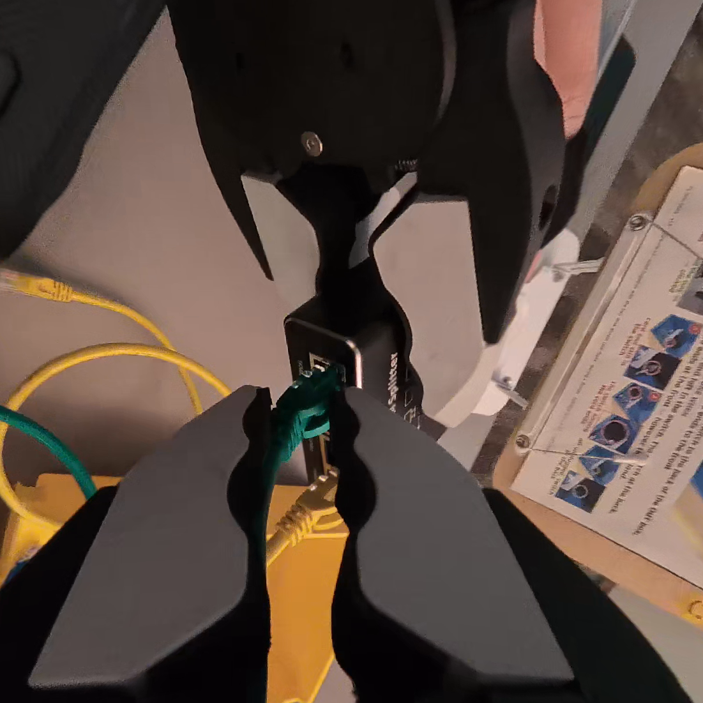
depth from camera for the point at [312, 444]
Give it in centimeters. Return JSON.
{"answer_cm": 15.9}
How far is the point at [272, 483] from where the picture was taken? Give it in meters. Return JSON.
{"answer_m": 0.124}
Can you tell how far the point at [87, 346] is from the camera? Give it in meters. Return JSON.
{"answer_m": 0.338}
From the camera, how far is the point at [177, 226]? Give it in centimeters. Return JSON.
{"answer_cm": 35.5}
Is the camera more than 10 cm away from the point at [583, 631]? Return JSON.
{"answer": false}
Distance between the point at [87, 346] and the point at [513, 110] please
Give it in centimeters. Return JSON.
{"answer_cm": 31.9}
